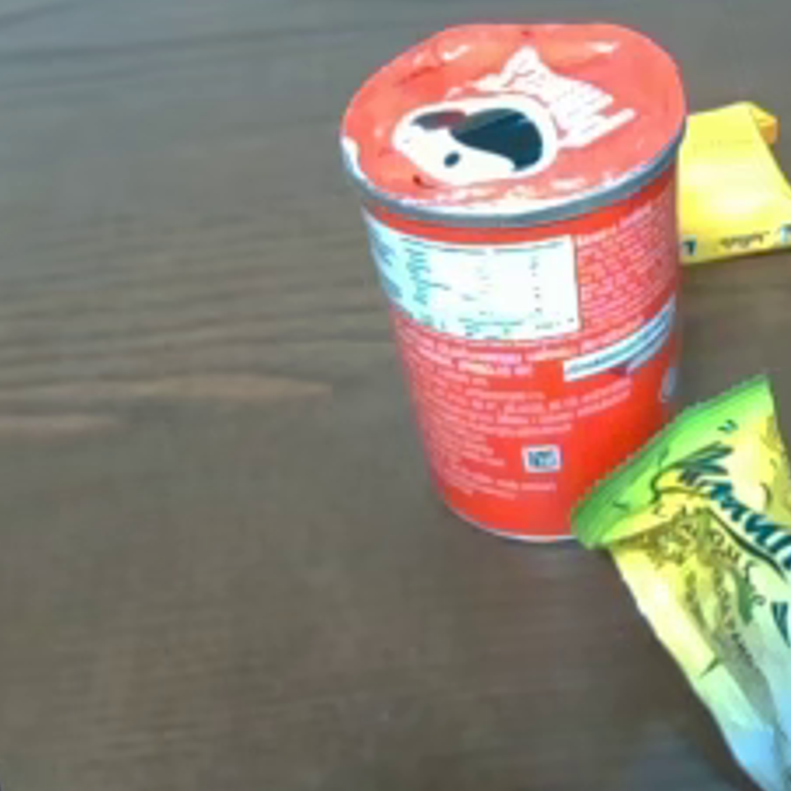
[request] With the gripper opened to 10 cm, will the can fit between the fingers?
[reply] Yes.
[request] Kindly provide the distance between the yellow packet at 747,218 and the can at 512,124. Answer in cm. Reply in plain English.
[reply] As the crow flies, the yellow packet at 747,218 to the can at 512,124 is 13.2 cm.
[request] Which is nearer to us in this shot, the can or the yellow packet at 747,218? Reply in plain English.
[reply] Between the can and the yellow packet at 747,218, the one more in the foreground is the can.
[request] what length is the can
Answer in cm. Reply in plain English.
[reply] The overall length of the can works out to 11.8 cm.
